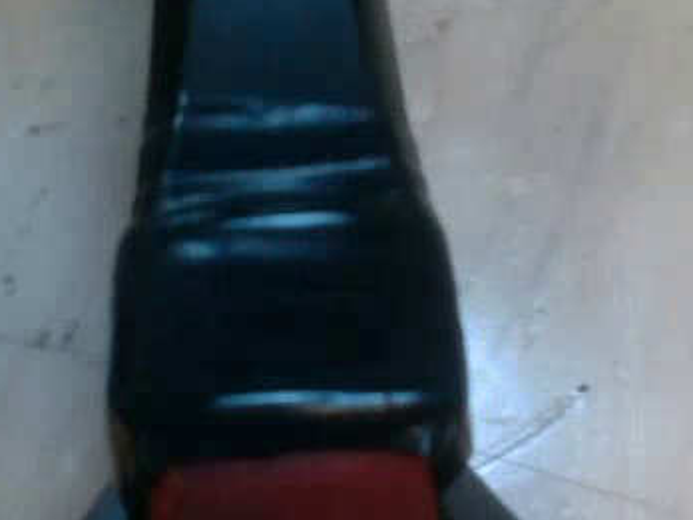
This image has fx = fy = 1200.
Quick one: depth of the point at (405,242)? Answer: approx. 9.6 cm
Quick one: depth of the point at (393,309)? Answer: approx. 9.2 cm
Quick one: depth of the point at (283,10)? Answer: approx. 10.8 cm
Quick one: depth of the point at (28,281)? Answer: approx. 21.8 cm
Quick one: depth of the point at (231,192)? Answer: approx. 9.8 cm
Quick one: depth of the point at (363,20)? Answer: approx. 10.7 cm
